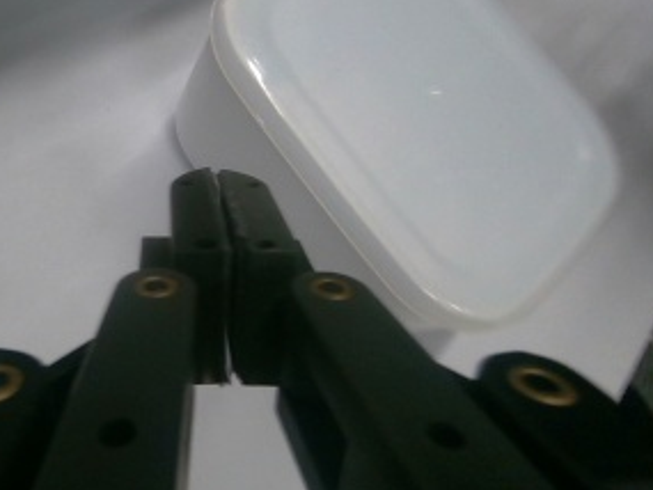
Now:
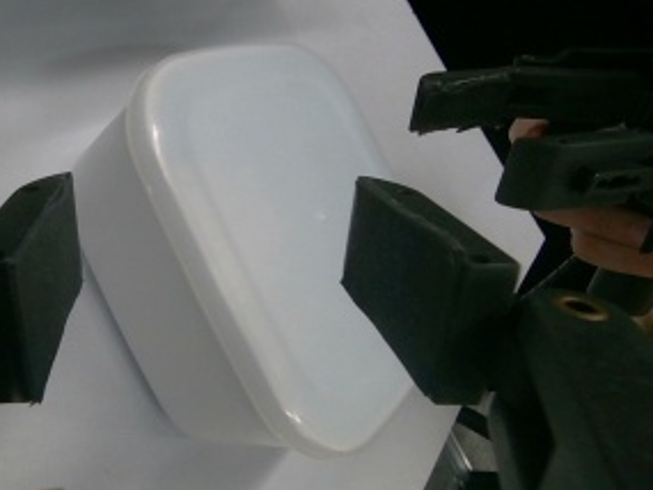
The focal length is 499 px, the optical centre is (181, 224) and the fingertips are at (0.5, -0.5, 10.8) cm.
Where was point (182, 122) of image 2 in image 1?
[267, 34]
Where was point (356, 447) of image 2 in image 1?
[510, 312]
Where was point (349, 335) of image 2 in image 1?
[493, 209]
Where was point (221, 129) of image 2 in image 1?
[309, 31]
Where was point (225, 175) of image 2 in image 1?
[323, 76]
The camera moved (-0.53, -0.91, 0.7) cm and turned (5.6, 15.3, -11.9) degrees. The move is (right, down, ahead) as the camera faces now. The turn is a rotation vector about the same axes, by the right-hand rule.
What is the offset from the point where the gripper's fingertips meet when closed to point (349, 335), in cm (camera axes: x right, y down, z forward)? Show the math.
Same point in image 1: (493, 209)
Lens distortion: small
Without the rotation = (493, 209) rotated by (-5.6, -15.3, 11.9) degrees = (325, 302)
Shift in y = 302 - 335 = -33 px
Pixels from centre = 302 - 224 = 78 px
Depth = (focal length · move down - pixels from centre · move ahead) / shift = (499 · (-0.91) - 78 · 0.7) / (-33) = (-454.09 - 54.6) / (-33) = -508.69 / (-33) = 15.4 cm
Right of the camera = (x - centre x) · depth / focal length = (349 - 181) · 15.4 / 499 = 5.2 cm
Down from the camera = (y - centre y) · depth / focal length = (335 - 224) · 15.4 / 499 = 3.4 cm
From the fingertips = (right, down, depth) - fingertips = (5.2, 3.4, 15.4) - (0.5, -0.5, 10.8) = (4.7, 3.9, 4.6) cm
Would the fingertips close on that exact spot? no
